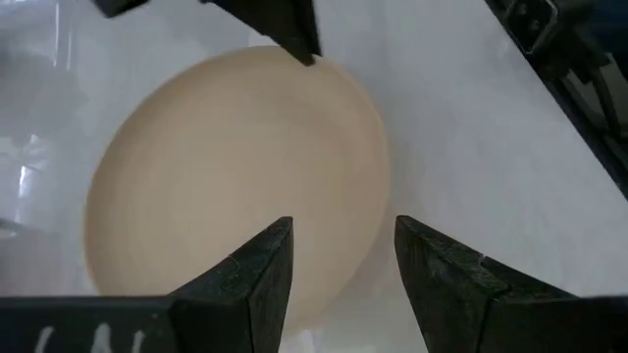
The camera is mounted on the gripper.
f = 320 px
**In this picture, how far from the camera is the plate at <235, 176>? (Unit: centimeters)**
Approximately 25.7 cm.

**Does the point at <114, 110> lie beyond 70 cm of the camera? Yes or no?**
No.

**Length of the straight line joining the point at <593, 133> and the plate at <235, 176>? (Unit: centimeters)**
Approximately 27.0 cm.

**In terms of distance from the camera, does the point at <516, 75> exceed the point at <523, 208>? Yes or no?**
Yes.

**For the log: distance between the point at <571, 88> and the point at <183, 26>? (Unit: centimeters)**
Approximately 38.1 cm.

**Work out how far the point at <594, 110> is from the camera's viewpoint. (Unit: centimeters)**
Approximately 22.7 cm.

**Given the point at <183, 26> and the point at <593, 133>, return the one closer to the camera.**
The point at <593, 133>.

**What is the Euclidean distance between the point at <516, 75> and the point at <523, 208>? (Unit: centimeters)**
Approximately 11.2 cm.

